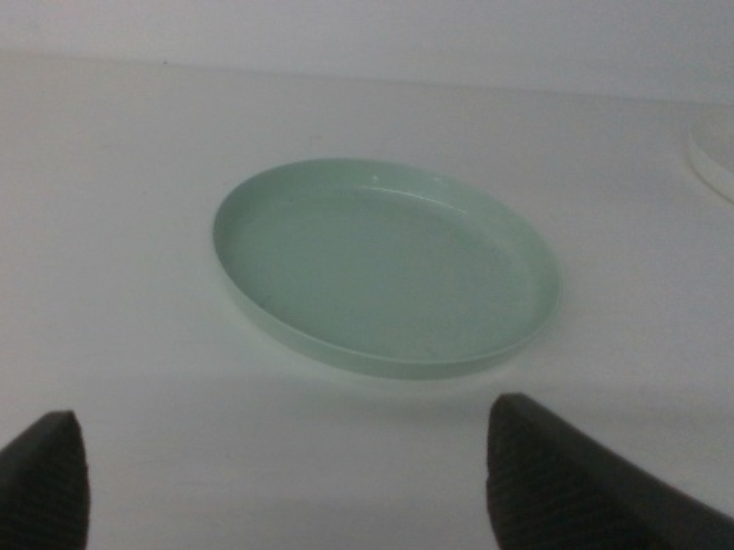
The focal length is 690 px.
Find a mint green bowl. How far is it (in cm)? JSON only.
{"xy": [386, 263], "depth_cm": 38.3}
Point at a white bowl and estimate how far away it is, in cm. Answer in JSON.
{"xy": [730, 165], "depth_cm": 53.2}
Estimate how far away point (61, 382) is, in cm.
29.8
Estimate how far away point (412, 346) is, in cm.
33.1
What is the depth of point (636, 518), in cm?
7.7
